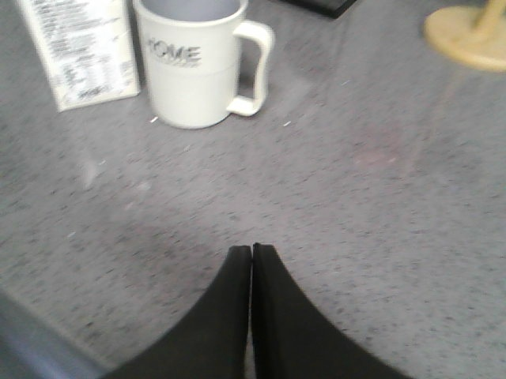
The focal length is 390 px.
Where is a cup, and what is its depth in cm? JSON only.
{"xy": [190, 43], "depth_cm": 28.2}
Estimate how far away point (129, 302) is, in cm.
23.8
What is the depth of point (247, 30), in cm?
29.8
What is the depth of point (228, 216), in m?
0.285
